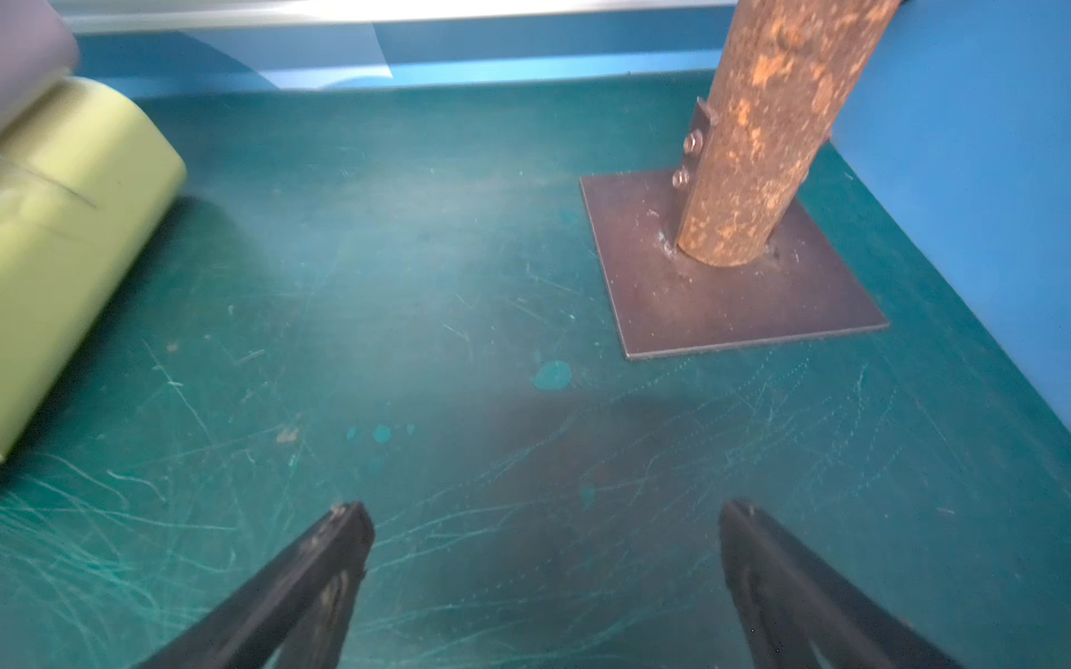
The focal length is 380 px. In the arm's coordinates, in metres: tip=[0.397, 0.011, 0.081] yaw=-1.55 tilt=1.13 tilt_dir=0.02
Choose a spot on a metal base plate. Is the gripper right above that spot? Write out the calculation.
Metal base plate: pixel (737, 289)
Going straight down, the gripper lands at: (547, 579)
Error right in the image ~ 0.118 m
Error up in the image ~ 0.140 m
Image right, in the arm's axes = (cos(yaw), sin(yaw)) = (cos(-1.55), sin(-1.55)) = (0.021, -1.000)
Image up, in the arm's axes = (-sin(yaw), cos(yaw)) = (1.000, 0.021)
Move = error right * image right + error up * image up = 0.118 * (0.021, -1.000) + 0.140 * (1.000, 0.021) = (0.142, -0.115) m
New position = tip + move = (0.397, 0.011) + (0.142, -0.115) = (0.539, -0.104) m
Length of the move = sqrt(0.142**2 + (-0.115)**2) = 0.183 m
Lined up (within 0.02 m)? 0.183 >= 0.02, so no
